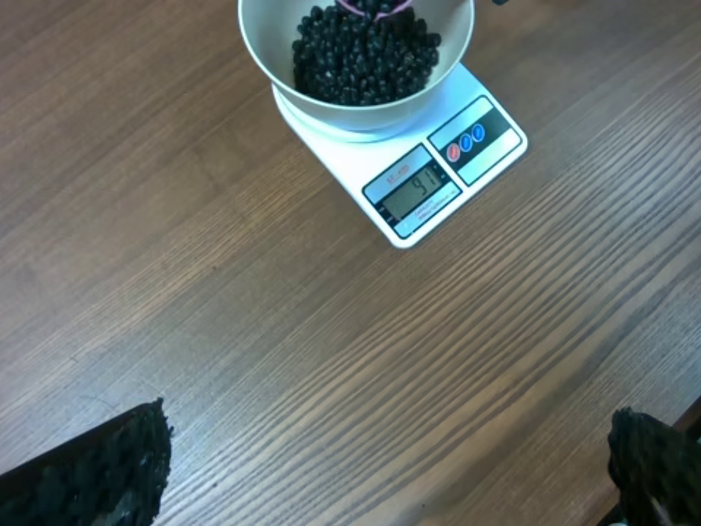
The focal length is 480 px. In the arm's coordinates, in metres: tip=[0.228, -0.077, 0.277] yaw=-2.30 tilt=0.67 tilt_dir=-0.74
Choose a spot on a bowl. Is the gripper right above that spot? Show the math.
Bowl: at (358, 117)
Spot straight below the gripper: (393, 385)
Error right in the picture ~ -0.028 m
Error up in the picture ~ 0.188 m
Picture right, in the arm's axes = (cos(yaw), sin(yaw)) = (cos(-2.30), sin(-2.30)) = (-0.666, -0.746)
Picture up, in the arm's axes = (-sin(yaw), cos(yaw)) = (0.746, -0.666)
Move = error right * picture right + error up * picture up = -0.028 * (-0.666, -0.746) + 0.188 * (0.746, -0.666) = (0.159, -0.104) m
Target = tip + move = (0.228, -0.077) + (0.159, -0.104) = (0.387, -0.181) m
Distance to move = sqrt(0.159**2 + (-0.104)**2) = 0.190 m
Lined up (within 0.02 m)? 0.190 >= 0.02, so no
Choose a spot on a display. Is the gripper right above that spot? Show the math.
Display: at (422, 183)
Spot straight below the gripper: (393, 385)
Error right in the picture ~ 0.021 m
Error up in the picture ~ 0.164 m
Picture right, in the arm's axes = (cos(yaw), sin(yaw)) = (cos(-2.30), sin(-2.30)) = (-0.666, -0.746)
Picture up, in the arm's axes = (-sin(yaw), cos(yaw)) = (0.746, -0.666)
Move = error right * picture right + error up * picture up = 0.021 * (-0.666, -0.746) + 0.164 * (0.746, -0.666) = (0.108, -0.125) m
Target = tip + move = (0.228, -0.077) + (0.108, -0.125) = (0.336, -0.202) m
Distance to move = sqrt(0.108**2 + (-0.125)**2) = 0.165 m
Lined up (within 0.02 m)? 0.165 >= 0.02, so no
